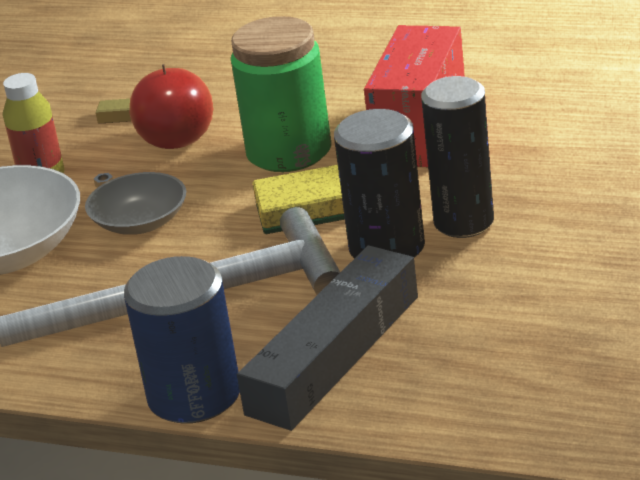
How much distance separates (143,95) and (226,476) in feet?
3.405

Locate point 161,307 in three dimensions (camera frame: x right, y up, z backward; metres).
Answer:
(-0.116, -0.049, -1.266)

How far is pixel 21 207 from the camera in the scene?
1602 millimetres

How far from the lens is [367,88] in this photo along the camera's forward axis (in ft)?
5.159

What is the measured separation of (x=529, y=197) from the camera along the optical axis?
1.538m

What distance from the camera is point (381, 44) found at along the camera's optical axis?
1823mm

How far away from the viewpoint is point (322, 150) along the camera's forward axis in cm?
162.5

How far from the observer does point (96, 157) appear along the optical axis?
1691 millimetres

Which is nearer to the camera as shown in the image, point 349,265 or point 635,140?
point 349,265

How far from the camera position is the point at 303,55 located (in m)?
1.569

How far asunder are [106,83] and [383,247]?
49.1 cm

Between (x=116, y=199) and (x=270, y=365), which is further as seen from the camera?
(x=116, y=199)

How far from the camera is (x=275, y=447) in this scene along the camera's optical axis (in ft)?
4.241

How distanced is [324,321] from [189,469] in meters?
1.289

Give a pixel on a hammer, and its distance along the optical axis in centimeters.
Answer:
(232,269), 145.7 centimeters

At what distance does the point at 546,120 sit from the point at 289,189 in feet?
0.891

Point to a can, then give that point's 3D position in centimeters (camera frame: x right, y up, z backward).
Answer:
[183,339], at (-10.1, -7.3, -127.7)

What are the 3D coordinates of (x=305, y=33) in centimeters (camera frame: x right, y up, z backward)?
(-1.3, 18.8, -157.8)
